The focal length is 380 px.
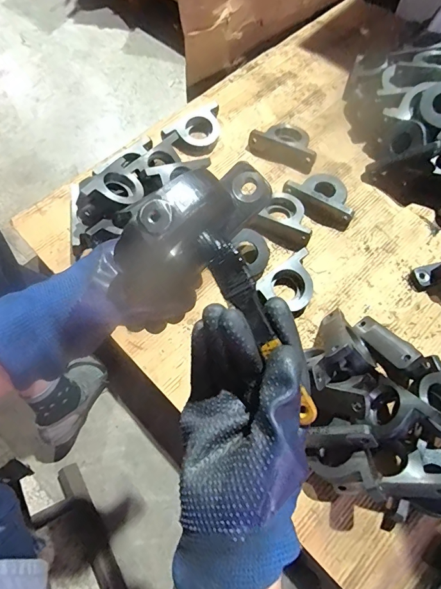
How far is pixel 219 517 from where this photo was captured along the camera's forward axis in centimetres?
21.6

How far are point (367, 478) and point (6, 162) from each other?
115.7cm

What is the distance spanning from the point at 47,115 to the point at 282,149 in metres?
0.756

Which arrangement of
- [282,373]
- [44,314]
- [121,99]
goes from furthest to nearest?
1. [121,99]
2. [44,314]
3. [282,373]

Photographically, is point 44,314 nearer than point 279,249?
Yes

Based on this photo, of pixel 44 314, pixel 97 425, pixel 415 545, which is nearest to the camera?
pixel 44 314

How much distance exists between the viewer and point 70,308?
269 mm

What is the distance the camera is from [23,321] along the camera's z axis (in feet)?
0.862

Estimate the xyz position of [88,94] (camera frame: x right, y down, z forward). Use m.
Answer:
(-0.412, -0.622, 1.171)

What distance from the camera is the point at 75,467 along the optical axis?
0.696 m

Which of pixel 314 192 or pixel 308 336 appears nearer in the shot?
pixel 308 336

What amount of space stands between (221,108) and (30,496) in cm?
93.1

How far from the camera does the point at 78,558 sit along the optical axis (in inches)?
25.41

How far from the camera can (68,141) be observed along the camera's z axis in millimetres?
1109

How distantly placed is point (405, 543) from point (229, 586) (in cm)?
48.4

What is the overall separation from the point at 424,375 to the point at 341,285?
8.37 inches

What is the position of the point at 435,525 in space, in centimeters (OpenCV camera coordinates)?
(32.7, 35.1, 57.1)

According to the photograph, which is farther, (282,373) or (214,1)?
(214,1)

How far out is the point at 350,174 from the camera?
0.831 metres

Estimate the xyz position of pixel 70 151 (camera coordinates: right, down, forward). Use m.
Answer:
(-0.442, -0.420, 1.107)

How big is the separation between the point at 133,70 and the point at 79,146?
32.2 centimetres

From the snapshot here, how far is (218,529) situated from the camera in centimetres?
21.4

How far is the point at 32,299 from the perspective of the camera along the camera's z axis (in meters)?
0.269
